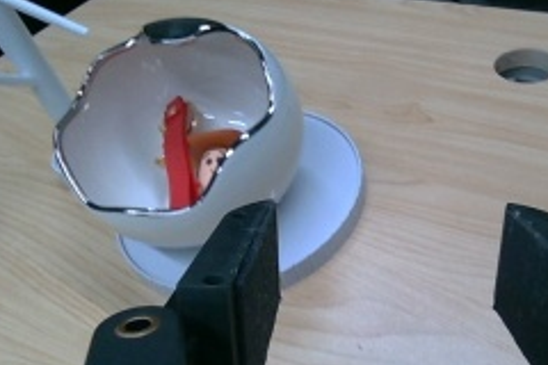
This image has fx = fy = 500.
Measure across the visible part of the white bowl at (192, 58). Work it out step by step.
Physical size ~ 12.9 cm
Edges: (78, 195), (282, 69)
Size in the image = sqrt((282 - 78)**2 + (195 - 69)**2) = 240 px
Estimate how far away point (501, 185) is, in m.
0.32
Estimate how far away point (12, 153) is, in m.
0.42
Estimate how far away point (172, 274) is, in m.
0.29
